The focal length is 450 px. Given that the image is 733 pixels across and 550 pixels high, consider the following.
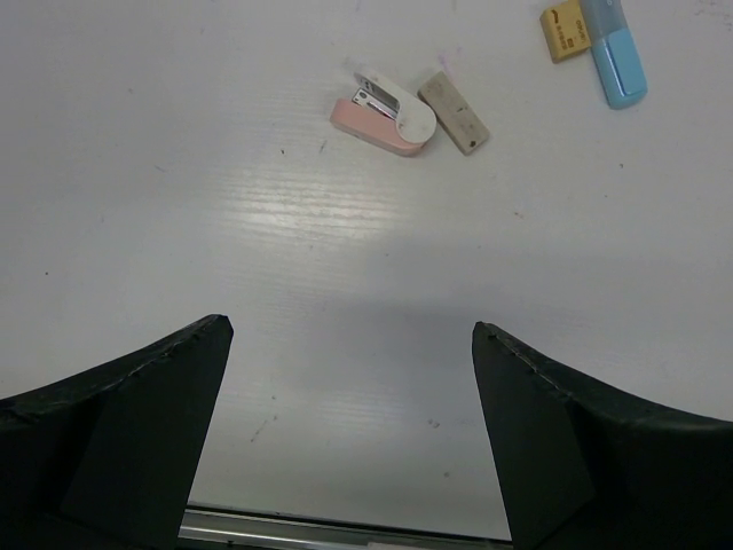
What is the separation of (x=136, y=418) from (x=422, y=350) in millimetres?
245

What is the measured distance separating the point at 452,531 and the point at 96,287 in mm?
318

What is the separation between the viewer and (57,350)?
1.081ft

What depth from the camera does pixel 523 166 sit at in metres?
0.307

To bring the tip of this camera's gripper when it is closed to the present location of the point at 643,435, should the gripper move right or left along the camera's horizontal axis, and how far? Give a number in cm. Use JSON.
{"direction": "right", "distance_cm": 4.2}

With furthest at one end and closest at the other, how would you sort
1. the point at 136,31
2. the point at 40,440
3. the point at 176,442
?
the point at 136,31 → the point at 176,442 → the point at 40,440

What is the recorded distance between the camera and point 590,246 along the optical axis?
12.23 inches

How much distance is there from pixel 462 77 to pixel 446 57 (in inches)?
0.67

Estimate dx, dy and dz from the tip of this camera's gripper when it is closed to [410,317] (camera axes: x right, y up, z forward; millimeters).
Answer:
(37, -11, 170)

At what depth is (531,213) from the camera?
0.310 metres

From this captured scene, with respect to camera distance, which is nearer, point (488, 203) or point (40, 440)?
point (40, 440)

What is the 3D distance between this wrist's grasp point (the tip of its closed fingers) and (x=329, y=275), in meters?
0.171

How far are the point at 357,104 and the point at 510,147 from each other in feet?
0.353

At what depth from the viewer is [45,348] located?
0.330m

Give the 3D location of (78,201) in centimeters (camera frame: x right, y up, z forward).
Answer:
(-20.6, 5.6, 31.9)

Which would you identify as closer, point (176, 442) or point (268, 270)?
point (176, 442)

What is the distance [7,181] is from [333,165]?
236mm

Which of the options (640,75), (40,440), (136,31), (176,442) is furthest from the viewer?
(136,31)

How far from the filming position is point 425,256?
1.033ft

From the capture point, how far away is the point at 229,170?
31.4 cm

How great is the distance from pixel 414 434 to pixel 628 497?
277 mm

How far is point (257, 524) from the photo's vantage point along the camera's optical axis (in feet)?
1.111

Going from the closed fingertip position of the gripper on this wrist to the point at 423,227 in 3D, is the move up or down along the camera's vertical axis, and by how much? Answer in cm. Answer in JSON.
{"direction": "up", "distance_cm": 5.2}

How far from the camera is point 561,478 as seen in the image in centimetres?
8.2

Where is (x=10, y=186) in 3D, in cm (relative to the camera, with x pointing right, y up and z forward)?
(-25.6, 6.7, 32.0)

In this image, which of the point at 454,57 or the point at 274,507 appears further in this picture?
the point at 274,507

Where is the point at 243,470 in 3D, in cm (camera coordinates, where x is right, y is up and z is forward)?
(-9.2, -14.2, 33.3)
